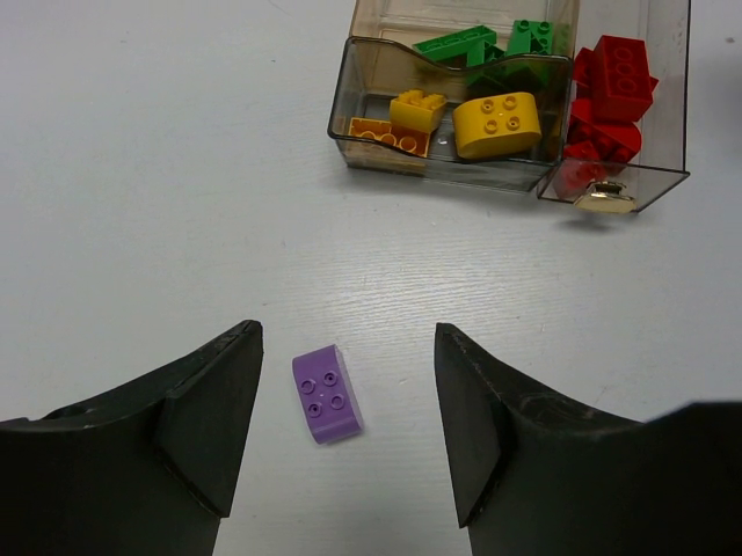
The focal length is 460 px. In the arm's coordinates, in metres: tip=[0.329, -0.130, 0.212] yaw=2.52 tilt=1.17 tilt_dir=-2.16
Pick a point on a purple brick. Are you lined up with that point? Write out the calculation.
Purple brick: at (320, 375)
Spot straight below the gripper: (373, 379)
Error right in the image ~ -0.034 m
Error up in the image ~ -0.001 m
Image right, in the arm's axes = (cos(yaw), sin(yaw)) = (cos(2.52), sin(2.52)) = (-0.813, 0.582)
Image up, in the arm's axes = (-sin(yaw), cos(yaw)) = (-0.582, -0.813)
Move = error right * image right + error up * image up = -0.034 * (-0.813, 0.582) + (-0.001) * (-0.582, -0.813) = (0.028, -0.019) m
Target = tip + move = (0.329, -0.130) + (0.028, -0.019) = (0.357, -0.149) m
Distance to move = sqrt(0.028**2 + (-0.019)**2) = 0.034 m
Lined up (within 0.02 m)? 0.034 >= 0.02, so no
